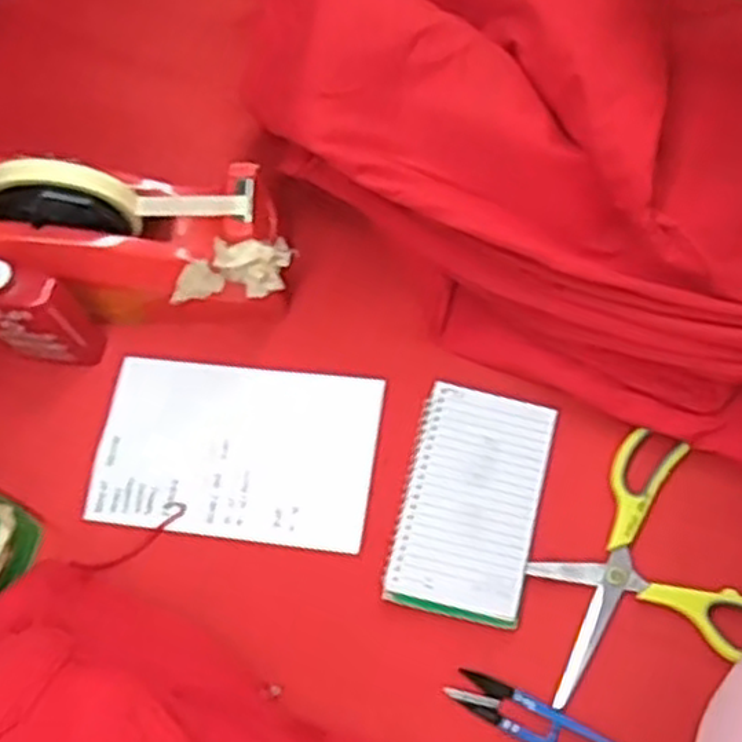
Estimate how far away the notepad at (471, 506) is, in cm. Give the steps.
Opposite edges: (498, 394), (446, 615)
Real size ≈ 14.0 cm
Size in the image = sqrt((498 - 446)^2 + (615 - 394)^2) = 227 px
Focal length ≈ 910 px
Depth = focal length * real size / size in the image = 910 * 14.0 / 227 = 56.1 cm
